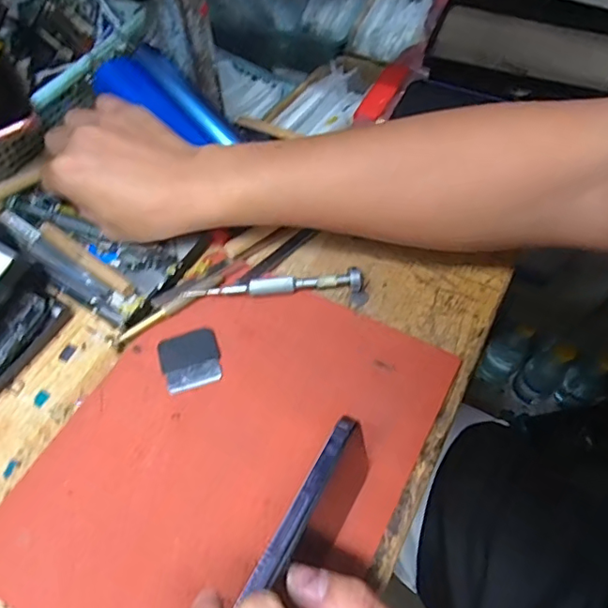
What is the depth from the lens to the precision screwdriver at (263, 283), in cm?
38.3
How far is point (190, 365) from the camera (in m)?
0.36
